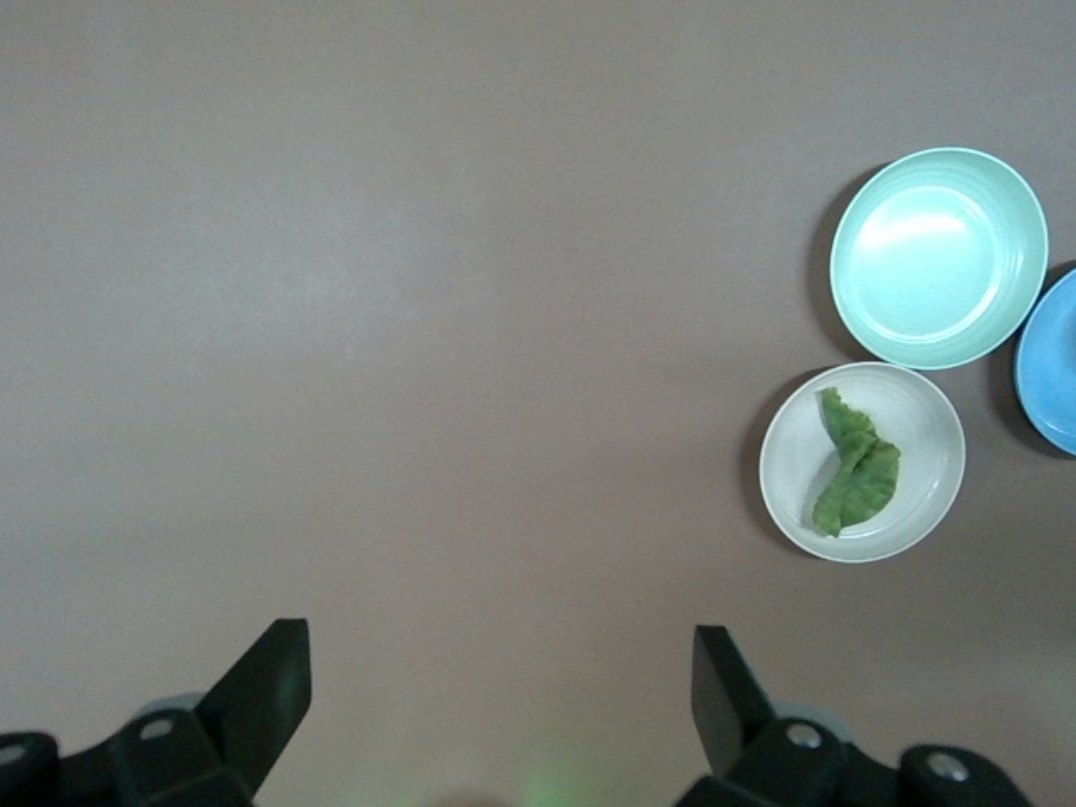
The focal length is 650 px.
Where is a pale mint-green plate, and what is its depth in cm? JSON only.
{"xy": [938, 242], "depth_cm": 60.7}
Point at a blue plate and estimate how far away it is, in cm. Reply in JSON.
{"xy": [1048, 343], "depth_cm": 62.1}
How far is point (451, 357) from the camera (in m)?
0.626
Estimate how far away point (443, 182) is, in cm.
59.9
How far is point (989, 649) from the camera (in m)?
0.679
